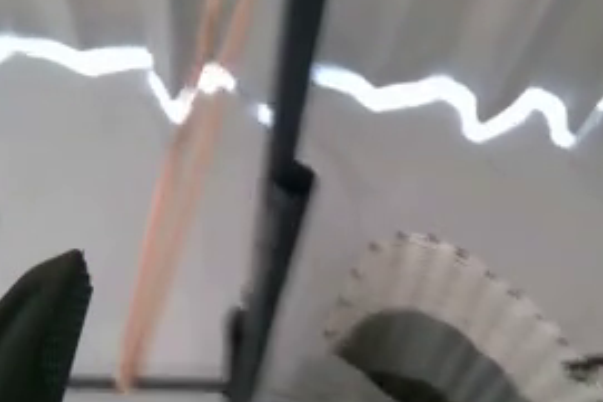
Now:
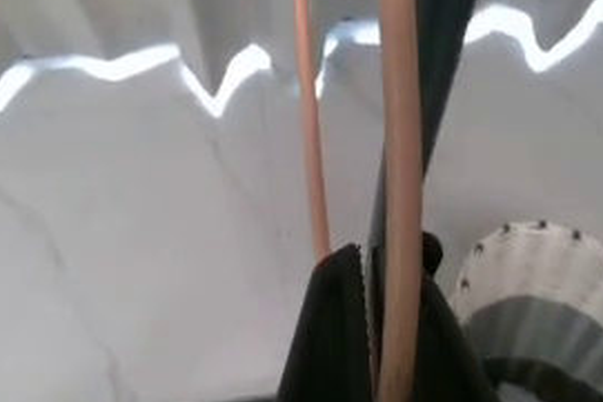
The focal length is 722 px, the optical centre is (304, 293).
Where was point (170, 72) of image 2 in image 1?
[139, 75]
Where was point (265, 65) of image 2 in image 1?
[229, 85]
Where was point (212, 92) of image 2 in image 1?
[173, 97]
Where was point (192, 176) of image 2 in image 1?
[139, 169]
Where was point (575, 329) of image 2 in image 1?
[454, 351]
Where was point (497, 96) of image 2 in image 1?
[435, 157]
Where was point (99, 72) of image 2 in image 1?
[72, 64]
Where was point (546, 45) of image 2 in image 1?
[483, 119]
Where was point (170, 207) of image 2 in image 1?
[112, 193]
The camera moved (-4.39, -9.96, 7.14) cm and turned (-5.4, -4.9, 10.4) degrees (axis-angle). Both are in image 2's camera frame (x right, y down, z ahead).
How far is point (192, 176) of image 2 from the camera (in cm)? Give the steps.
Same point in image 1: (139, 169)
Lens distortion: small
With the camera's turn undone = (139, 169) rotated by (5.4, 4.9, -10.4) degrees = (174, 127)
Parallax in y = 127 - 176 = -49 px
Pixels from centre = 127 - 293 = -166 px
Depth = (focal length × move down - pixels from centre × move ahead) / parallax = (722 × (-9.96) - (-166) × 7.14) / (-49) = (-7191.12 - (-1185.24)) / (-49) = -6005.88 / (-49) = 122.6 cm
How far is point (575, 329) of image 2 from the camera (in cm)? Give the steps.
Same point in image 1: (454, 351)
Lens distortion: small
With the camera's turn undone = (454, 351) rotated by (5.4, 4.9, -10.4) degrees = (521, 249)
Parallax in y = 249 - 329 = -80 px
Pixels from centre = 249 - 293 = -44 px
Depth = (focal length × move down - pixels from centre × move ahead) / parallax = (722 × (-9.96) - (-44) × 7.14) / (-80) = (-7191.12 - (-314.16)) / (-80) = -6876.96 / (-80) = 86.0 cm
